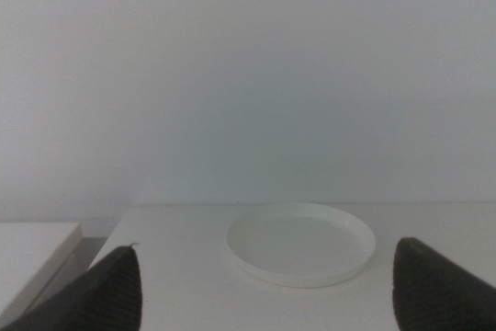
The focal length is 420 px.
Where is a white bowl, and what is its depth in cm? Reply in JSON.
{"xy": [301, 245], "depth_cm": 53.5}
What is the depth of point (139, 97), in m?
0.61
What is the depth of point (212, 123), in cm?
61.8
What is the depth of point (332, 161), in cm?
63.6
